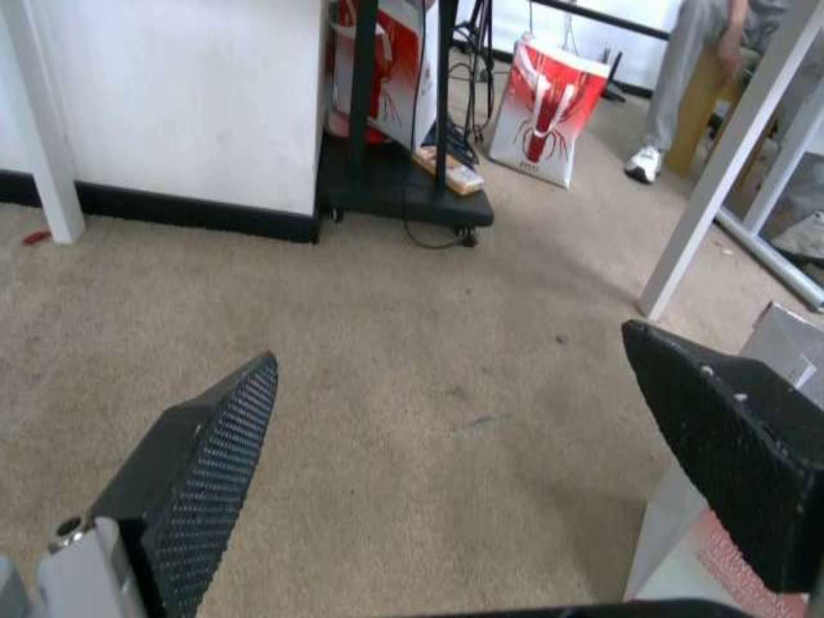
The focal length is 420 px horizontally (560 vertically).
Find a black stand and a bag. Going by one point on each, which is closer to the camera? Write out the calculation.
Black stand: pixel (376, 178), depth ≈ 99.5 cm
Bag: pixel (554, 91), depth ≈ 131.3 cm
Comparison: 99.5 < 131.3
Answer: black stand
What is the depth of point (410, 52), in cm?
90.6
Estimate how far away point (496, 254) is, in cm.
104.0
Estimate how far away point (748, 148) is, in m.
0.80
